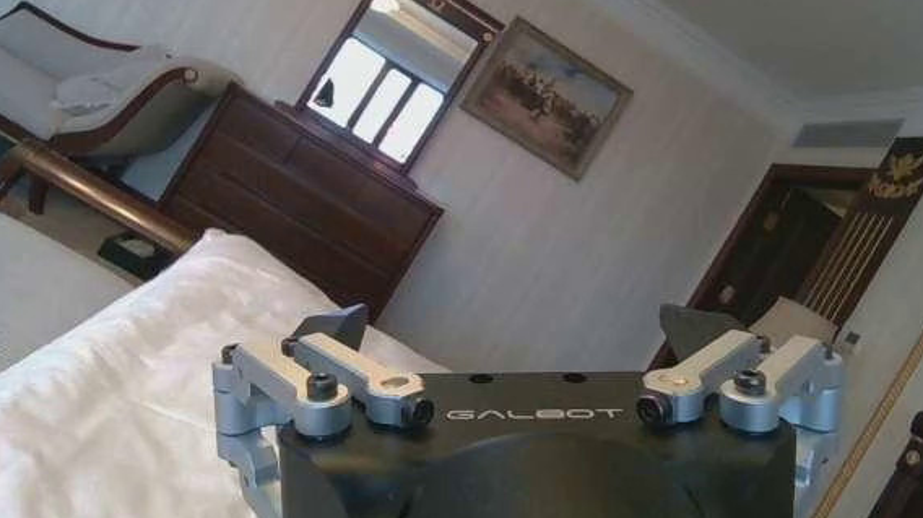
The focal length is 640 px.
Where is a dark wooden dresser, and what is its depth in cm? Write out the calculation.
Position in the image: (267, 177)
Opposite edges: (196, 146), (412, 257)
Size in the image = sqrt((412 - 196)^2 + (257 - 146)^2) = 243 px
True size: about 111.5 cm
Depth = focal length * true size / size in the image = 640 * 111.5 / 243 = 293.7 cm
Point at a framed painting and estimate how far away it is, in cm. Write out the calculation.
Position in the image: (545, 96)
Opposite edges: (490, 62), (606, 136)
Size in the image = sqrt((606 - 490)^2 + (136 - 62)^2) = 138 px
True size: about 77.5 cm
Depth = focal length * true size / size in the image = 640 * 77.5 / 138 = 359.4 cm
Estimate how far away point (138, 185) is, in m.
3.281
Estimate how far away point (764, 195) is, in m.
3.611
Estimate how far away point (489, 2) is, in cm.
349.3
